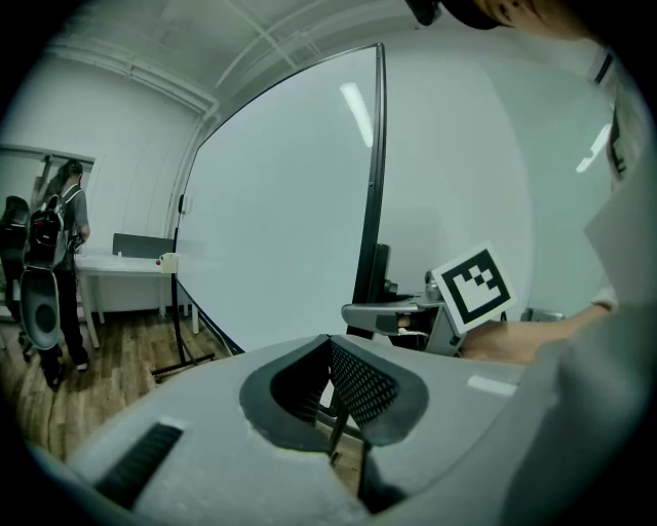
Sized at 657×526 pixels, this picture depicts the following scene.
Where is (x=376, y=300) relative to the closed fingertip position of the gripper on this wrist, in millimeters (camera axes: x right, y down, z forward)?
(57, 1, 95)

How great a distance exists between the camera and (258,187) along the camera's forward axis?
34.4cm

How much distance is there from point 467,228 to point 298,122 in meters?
0.628

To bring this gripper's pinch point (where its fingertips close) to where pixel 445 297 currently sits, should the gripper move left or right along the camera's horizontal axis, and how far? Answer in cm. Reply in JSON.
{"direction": "right", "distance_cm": 10.4}

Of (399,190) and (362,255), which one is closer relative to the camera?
(362,255)

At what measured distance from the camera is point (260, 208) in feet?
1.095

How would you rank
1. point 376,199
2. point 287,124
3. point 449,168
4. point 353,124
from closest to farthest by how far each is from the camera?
point 376,199 < point 353,124 < point 287,124 < point 449,168

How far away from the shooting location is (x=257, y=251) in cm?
33.1

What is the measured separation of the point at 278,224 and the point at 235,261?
18.2cm

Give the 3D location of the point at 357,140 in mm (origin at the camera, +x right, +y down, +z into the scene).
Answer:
(50, -212, 229)

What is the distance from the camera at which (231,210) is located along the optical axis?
0.402 metres

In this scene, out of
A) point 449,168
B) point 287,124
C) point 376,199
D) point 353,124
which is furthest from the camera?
point 449,168

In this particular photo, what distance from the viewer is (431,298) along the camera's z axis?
14.6 cm

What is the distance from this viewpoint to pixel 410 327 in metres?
0.155

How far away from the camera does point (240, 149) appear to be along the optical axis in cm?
41.6

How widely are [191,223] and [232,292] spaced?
21.90 inches

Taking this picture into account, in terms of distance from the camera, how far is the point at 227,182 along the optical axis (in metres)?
0.435

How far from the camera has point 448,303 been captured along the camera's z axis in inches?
4.88

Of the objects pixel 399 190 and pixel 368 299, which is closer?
pixel 368 299

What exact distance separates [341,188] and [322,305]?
0.195 metres

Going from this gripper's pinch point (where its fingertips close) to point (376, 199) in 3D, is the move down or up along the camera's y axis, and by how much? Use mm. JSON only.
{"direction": "up", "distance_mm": 137}

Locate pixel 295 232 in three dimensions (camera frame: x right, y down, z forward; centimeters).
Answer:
(-6.3, -5.2, 27.9)

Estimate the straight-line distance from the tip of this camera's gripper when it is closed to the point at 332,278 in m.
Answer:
0.135

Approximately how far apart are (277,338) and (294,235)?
213mm

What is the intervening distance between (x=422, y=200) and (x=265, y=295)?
610 millimetres

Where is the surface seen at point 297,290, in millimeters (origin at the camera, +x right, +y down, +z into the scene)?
(-58, 53, 273)

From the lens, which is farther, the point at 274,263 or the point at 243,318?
the point at 243,318
